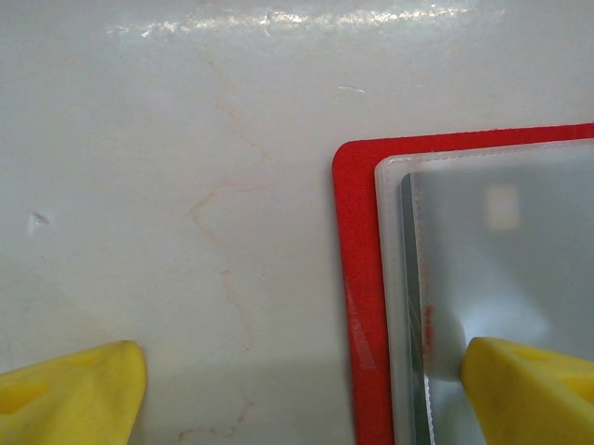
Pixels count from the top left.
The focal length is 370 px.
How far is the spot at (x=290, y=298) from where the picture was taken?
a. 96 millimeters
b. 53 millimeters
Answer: a
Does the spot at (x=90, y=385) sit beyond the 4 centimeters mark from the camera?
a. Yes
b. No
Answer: a
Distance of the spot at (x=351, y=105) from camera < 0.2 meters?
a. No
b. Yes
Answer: b
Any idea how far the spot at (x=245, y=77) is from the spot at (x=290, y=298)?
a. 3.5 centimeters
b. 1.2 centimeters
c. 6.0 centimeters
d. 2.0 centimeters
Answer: c
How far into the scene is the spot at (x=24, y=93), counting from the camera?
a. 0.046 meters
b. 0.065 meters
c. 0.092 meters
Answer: c
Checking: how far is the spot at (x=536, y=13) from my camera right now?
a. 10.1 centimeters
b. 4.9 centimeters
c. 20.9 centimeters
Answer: a
